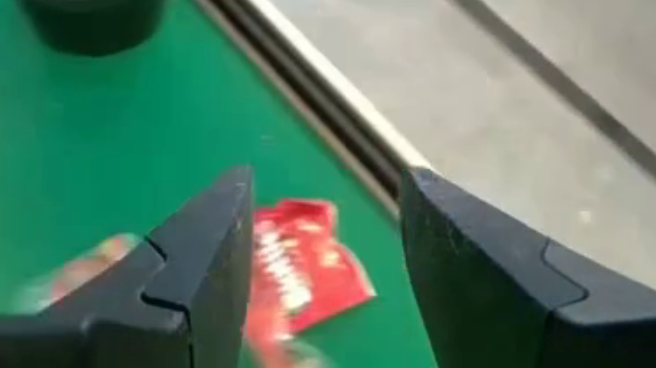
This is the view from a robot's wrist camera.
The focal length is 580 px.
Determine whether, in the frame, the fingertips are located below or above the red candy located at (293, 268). above
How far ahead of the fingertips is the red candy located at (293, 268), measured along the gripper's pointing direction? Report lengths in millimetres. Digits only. 197
